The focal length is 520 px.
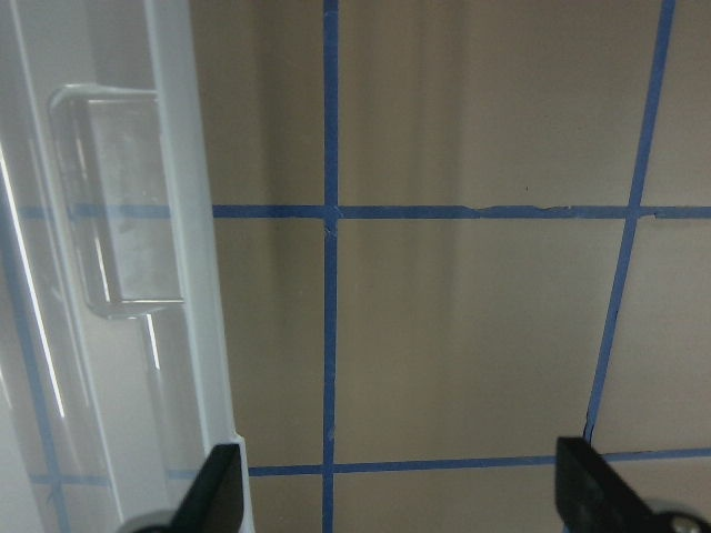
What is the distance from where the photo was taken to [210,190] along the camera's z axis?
1.237ft

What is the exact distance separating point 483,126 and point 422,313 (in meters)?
0.15

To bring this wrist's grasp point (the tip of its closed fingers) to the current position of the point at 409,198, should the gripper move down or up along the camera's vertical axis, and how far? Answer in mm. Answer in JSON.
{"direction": "up", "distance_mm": 109}

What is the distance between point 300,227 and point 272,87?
10.2 cm

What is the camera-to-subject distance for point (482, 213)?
40.0 centimetres

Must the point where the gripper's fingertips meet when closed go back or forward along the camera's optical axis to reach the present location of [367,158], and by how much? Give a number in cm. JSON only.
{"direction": "forward", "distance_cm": 21.9}

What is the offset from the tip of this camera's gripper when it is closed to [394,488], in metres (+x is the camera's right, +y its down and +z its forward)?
(0.023, 0.151, 0.325)

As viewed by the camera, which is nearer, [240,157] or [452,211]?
[240,157]

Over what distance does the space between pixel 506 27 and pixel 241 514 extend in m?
0.34

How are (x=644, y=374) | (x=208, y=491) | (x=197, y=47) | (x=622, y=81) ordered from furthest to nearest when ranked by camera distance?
1. (x=644, y=374)
2. (x=622, y=81)
3. (x=197, y=47)
4. (x=208, y=491)

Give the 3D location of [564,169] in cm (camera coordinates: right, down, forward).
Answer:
(15.7, -7.4, 39.2)

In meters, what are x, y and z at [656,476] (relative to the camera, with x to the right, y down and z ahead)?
(0.293, 0.207, 0.505)

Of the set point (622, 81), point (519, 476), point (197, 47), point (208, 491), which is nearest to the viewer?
point (208, 491)

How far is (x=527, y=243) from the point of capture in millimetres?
411

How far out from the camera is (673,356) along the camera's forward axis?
45.8 cm

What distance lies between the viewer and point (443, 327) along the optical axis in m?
0.43

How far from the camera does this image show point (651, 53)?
368 mm

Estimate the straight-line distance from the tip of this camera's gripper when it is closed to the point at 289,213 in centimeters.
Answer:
25.6

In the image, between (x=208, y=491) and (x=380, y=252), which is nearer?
(x=208, y=491)

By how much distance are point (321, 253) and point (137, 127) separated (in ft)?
0.52

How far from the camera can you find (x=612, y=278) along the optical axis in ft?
1.40

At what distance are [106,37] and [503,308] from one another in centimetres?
35.4

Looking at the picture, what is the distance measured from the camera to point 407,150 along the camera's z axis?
37.9 centimetres

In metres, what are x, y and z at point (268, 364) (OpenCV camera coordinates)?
(-0.075, 0.082, 0.431)

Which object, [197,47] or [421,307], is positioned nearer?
[197,47]

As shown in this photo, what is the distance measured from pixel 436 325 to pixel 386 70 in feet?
0.67

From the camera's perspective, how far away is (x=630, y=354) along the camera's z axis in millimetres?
454
